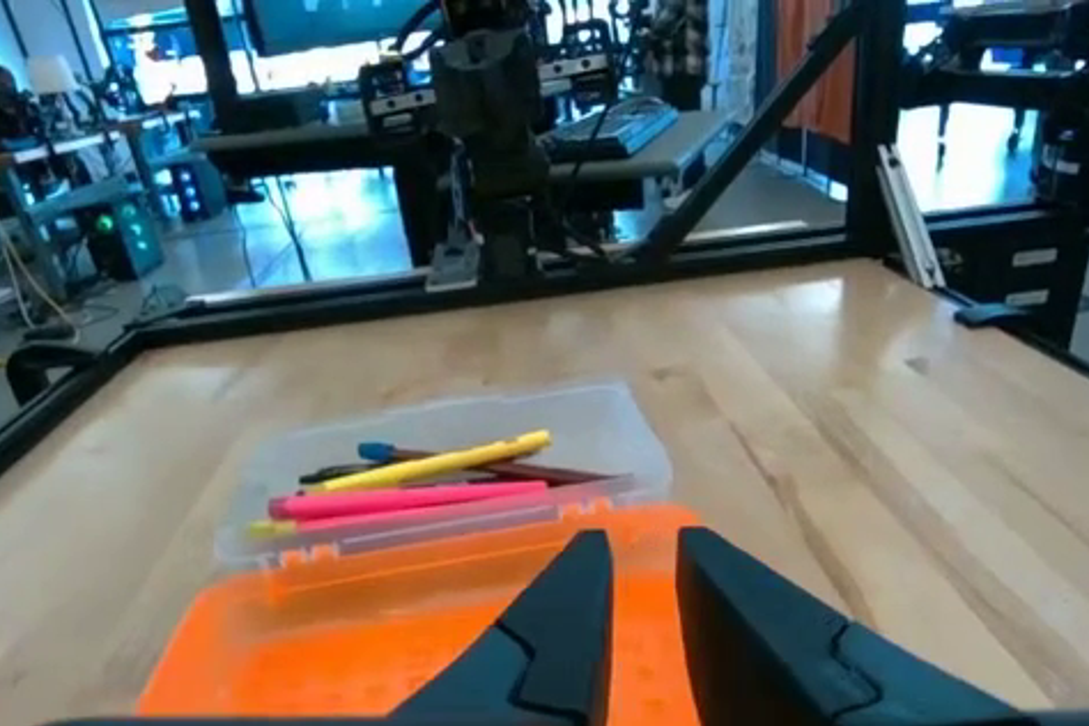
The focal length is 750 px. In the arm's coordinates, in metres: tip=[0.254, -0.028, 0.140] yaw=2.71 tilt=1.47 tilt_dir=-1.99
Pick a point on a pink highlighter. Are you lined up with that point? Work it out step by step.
Pink highlighter: at (304, 506)
Spot straight below the gripper: below the image
Gap right in the image: about -0.158 m
Gap up in the image: about 0.230 m
Image right, in the arm's axes = (cos(yaw), sin(yaw)) = (cos(2.71), sin(2.71)) = (-0.908, 0.418)
Image up, in the arm's axes = (-sin(yaw), cos(yaw)) = (-0.418, -0.908)
Move = gap right * image right + gap up * image up = -0.158 * (-0.908, 0.418) + 0.230 * (-0.418, -0.908) = (0.047, -0.275) m
New position = tip + move = (0.254, -0.028) + (0.047, -0.275) = (0.301, -0.303) m
Distance to move = sqrt(0.047^2 + (-0.275)^2) = 0.279 m
Lined up (within 0.02 m)? 0.279 >= 0.02, so no
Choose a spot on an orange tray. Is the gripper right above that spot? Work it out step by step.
Orange tray: at (315, 639)
Spot straight below the gripper: below the image
Gap right in the image: about -0.135 m
Gap up in the image: about 0.156 m
Image right, in the arm's axes = (cos(yaw), sin(yaw)) = (cos(2.71), sin(2.71)) = (-0.908, 0.418)
Image up, in the arm's axes = (-sin(yaw), cos(yaw)) = (-0.418, -0.908)
Move = gap right * image right + gap up * image up = -0.135 * (-0.908, 0.418) + 0.156 * (-0.418, -0.908) = (0.057, -0.198) m
New position = tip + move = (0.254, -0.028) + (0.057, -0.198) = (0.311, -0.226) m
Distance to move = sqrt(0.057^2 + (-0.198)^2) = 0.206 m
Lined up (within 0.02 m)? 0.206 >= 0.02, so no
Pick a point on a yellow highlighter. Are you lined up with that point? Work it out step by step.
Yellow highlighter: at (391, 474)
Spot straight below the gripper: below the image
Gap right in the image: about -0.118 m
Gap up in the image: about 0.257 m
Image right, in the arm's axes = (cos(yaw), sin(yaw)) = (cos(2.71), sin(2.71)) = (-0.908, 0.418)
Image up, in the arm's axes = (-sin(yaw), cos(yaw)) = (-0.418, -0.908)
Move = gap right * image right + gap up * image up = -0.118 * (-0.908, 0.418) + 0.257 * (-0.418, -0.908) = (0.000, -0.283) m
New position = tip + move = (0.254, -0.028) + (0.000, -0.283) = (0.254, -0.311) m
Distance to move = sqrt(0.000^2 + (-0.283)^2) = 0.283 m
Lined up (within 0.02 m)? 0.283 >= 0.02, so no
